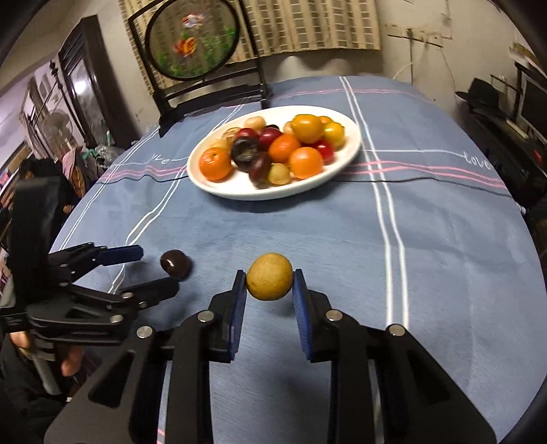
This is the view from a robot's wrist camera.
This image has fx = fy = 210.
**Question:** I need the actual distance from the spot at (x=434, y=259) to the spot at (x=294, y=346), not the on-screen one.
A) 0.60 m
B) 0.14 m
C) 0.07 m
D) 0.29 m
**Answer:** B

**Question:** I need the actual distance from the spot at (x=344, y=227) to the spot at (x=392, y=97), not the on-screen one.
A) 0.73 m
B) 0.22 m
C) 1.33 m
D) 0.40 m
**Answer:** D

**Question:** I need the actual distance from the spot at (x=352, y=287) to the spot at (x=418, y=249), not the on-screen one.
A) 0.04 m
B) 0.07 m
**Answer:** B

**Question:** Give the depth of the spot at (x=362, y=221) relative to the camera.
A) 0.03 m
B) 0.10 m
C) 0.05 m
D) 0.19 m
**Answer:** D

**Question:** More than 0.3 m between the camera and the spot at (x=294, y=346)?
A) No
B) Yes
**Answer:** A

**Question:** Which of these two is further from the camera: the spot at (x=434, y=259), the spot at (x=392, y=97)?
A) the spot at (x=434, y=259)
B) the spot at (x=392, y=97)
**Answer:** B

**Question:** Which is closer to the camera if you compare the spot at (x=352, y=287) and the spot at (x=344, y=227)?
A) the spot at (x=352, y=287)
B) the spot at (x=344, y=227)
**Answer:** A

